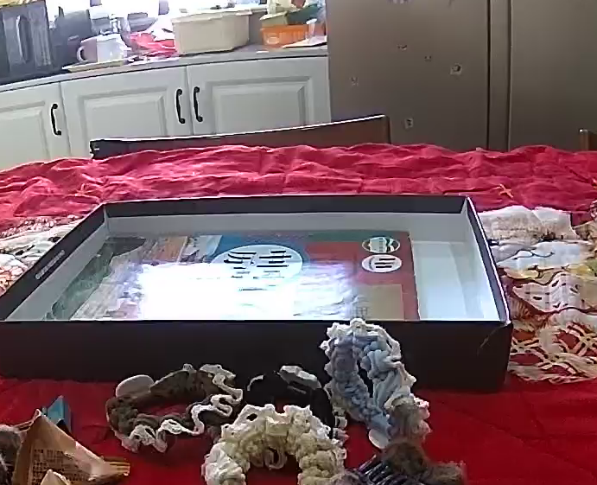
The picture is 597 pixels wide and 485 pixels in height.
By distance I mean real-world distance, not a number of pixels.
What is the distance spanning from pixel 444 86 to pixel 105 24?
1301 mm

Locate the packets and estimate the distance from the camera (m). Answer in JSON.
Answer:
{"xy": [66, 469], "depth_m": 0.256}

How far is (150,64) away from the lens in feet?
6.386

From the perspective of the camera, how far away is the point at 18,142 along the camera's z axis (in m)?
2.089

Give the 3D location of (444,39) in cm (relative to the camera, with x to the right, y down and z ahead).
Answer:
(34.5, -49.7, 147.6)

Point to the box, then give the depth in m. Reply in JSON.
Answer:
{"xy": [251, 342], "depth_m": 0.339}

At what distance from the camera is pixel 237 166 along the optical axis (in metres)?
0.740

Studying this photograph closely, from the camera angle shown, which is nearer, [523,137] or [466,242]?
[466,242]

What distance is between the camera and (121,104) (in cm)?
200.3

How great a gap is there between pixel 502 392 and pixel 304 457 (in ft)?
0.409

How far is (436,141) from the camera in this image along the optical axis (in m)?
1.569

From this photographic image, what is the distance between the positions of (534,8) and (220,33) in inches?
39.12

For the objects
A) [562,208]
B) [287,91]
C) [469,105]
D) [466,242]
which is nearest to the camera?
[466,242]

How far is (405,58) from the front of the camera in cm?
150.7

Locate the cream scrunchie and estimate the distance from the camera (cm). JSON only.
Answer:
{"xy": [277, 478], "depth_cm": 27.5}

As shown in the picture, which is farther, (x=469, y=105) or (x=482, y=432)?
(x=469, y=105)

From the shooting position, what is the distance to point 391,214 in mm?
524

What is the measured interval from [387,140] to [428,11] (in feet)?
2.364

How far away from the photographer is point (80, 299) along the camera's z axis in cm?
45.4

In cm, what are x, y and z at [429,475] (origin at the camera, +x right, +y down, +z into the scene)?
(5.3, 9.2, 24.2)
